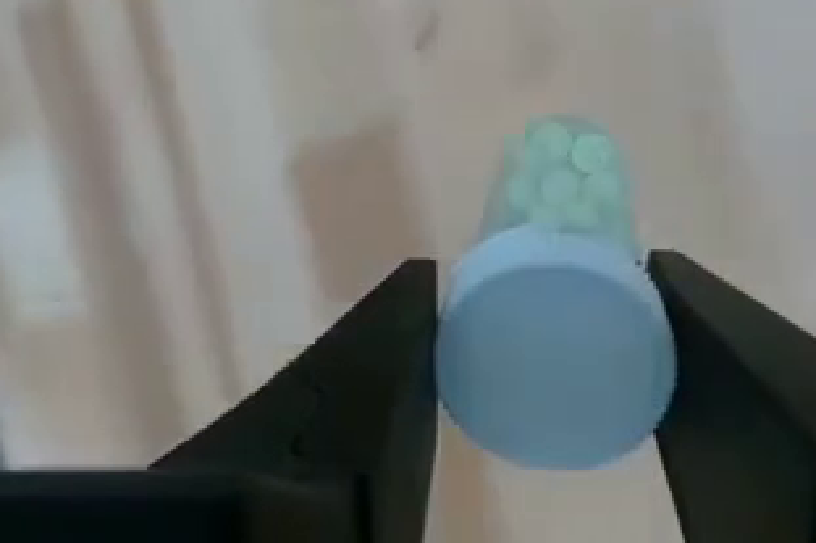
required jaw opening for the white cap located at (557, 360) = 25 millimetres.
